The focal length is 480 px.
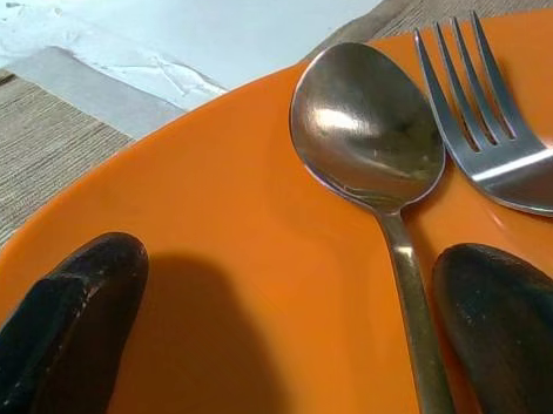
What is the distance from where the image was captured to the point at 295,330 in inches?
3.85

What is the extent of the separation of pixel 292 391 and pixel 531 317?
43 millimetres

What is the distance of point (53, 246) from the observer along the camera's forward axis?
0.104m

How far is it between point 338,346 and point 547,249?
0.183 feet

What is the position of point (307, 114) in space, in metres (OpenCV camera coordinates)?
(0.008, -0.024, 0.127)

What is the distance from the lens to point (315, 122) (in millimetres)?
126

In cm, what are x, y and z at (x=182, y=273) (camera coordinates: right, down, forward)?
(-2.1, 1.5, 10.4)

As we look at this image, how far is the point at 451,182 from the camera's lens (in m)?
0.124

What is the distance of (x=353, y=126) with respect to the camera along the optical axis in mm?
125

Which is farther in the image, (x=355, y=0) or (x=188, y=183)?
(x=355, y=0)

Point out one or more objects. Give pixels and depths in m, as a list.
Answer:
- spoon [379, 165]: 0.120 m

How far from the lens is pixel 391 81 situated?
0.132 m

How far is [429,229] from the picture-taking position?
11.6cm

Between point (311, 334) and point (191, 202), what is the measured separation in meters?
0.043

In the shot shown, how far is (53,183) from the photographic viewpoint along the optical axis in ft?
0.440

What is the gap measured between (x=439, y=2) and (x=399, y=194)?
0.388 feet

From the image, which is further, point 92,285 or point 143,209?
point 143,209

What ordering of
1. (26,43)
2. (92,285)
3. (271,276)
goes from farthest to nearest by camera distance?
(26,43) → (271,276) → (92,285)
